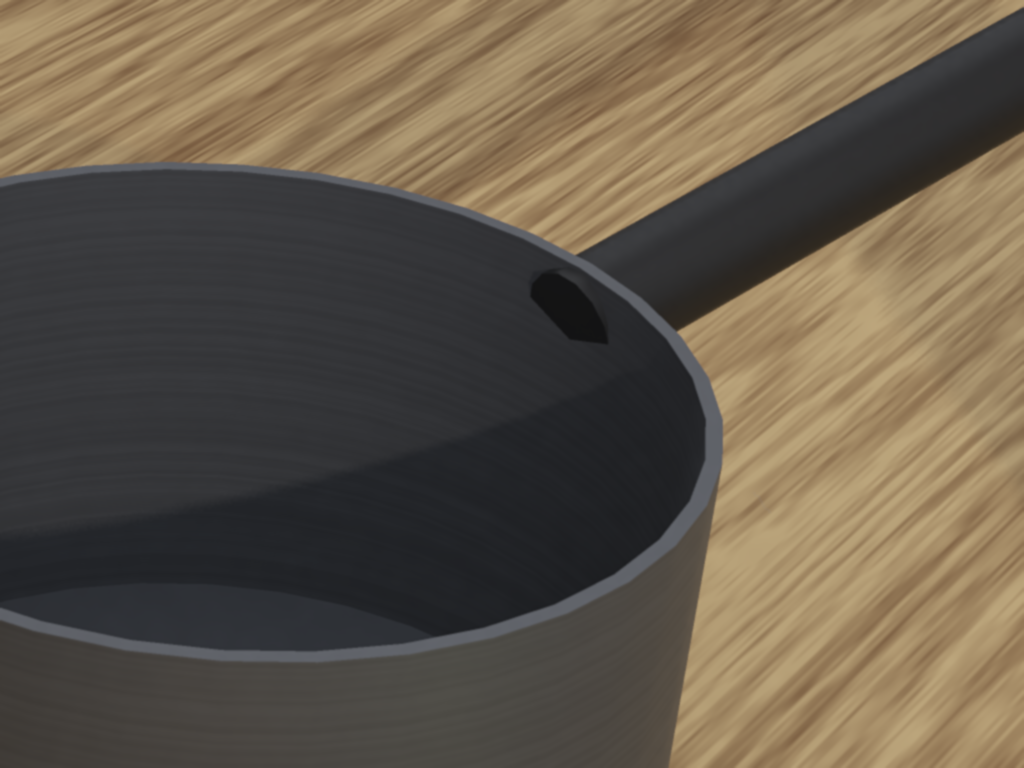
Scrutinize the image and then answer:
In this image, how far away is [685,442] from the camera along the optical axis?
0.730 meters

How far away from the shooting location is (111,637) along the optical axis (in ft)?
2.089

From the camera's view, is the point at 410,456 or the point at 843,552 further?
the point at 843,552

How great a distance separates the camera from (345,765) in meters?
0.649

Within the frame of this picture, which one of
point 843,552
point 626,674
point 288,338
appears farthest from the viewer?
point 843,552

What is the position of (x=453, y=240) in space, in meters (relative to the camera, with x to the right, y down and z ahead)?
(-0.011, -0.027, 0.776)

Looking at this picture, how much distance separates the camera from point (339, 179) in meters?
0.780

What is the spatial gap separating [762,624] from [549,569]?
0.223ft

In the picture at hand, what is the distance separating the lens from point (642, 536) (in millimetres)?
754

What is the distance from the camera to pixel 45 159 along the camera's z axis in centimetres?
98.5

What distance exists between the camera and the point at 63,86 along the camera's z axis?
1.020 m

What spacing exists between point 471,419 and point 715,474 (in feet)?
0.328

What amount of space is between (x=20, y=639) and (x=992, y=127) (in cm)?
25.9

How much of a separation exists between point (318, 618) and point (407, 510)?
30 millimetres

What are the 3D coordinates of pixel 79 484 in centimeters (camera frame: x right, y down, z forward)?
(-8.4, 2.0, 80.4)

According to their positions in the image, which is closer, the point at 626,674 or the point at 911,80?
the point at 626,674

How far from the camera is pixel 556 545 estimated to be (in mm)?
783

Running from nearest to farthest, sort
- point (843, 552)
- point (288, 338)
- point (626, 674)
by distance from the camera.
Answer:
point (626, 674) → point (288, 338) → point (843, 552)

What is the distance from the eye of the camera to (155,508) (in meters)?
0.812

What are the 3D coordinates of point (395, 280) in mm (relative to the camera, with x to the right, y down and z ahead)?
(-22, -20, 784)

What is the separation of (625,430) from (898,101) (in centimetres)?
9.5

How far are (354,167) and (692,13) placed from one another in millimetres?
139
